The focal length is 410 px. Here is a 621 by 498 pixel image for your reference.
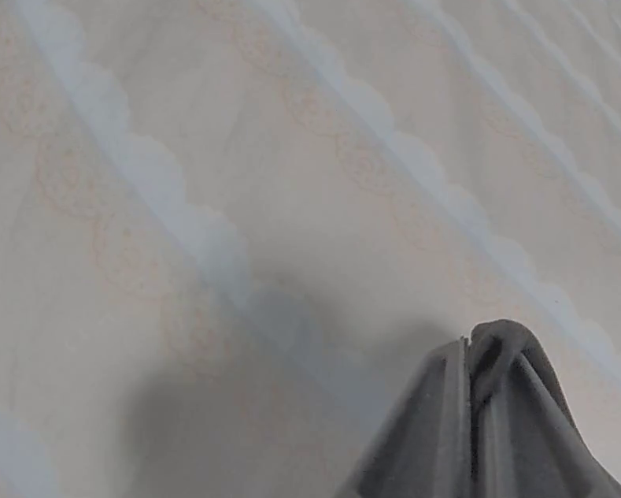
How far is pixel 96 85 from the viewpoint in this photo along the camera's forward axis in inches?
4.90

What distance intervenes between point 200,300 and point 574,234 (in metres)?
0.159

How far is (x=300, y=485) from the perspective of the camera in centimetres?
11.4

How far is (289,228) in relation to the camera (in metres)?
0.132

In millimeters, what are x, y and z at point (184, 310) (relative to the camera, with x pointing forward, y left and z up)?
(119, 34, -17)

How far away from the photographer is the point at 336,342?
0.127m

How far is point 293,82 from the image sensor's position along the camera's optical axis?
14.5 cm

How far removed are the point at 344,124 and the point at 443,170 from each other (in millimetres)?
44

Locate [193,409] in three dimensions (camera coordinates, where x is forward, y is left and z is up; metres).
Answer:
(0.113, 0.032, -0.042)

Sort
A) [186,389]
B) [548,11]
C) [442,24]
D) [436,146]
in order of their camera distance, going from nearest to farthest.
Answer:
[186,389], [436,146], [442,24], [548,11]

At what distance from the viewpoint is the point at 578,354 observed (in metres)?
0.148

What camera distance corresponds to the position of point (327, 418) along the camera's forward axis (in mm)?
121

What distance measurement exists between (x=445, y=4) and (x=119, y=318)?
0.659ft

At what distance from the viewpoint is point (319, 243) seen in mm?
133

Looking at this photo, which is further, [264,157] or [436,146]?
[436,146]

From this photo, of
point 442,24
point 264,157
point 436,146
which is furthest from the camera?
point 442,24

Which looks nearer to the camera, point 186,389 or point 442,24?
point 186,389

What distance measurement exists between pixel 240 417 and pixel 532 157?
6.36 inches

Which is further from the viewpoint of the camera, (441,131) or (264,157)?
(441,131)

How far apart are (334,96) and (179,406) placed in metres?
0.112

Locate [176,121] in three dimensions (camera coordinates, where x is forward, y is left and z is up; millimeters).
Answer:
(130, 44, 37)

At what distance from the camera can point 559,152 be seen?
17.8 centimetres

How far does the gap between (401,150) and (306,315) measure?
0.230 ft
